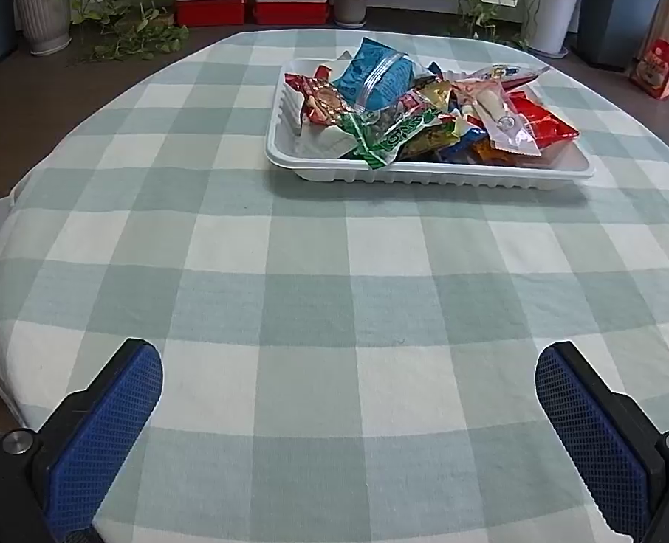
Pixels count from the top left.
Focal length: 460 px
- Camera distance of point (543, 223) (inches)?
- 14.8 inches
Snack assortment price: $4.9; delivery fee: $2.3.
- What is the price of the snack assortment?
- The snack assortment costs $4.9.
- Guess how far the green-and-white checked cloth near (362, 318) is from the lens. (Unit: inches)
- 12.1 inches
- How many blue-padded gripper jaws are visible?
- Two jaws
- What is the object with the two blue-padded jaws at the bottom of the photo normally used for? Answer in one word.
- Gripping
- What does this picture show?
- A white tray of colourful wrapped snacks sits on a table with a checked tablecloth, with a gripper's two jaws in the foreground and plants in the background.
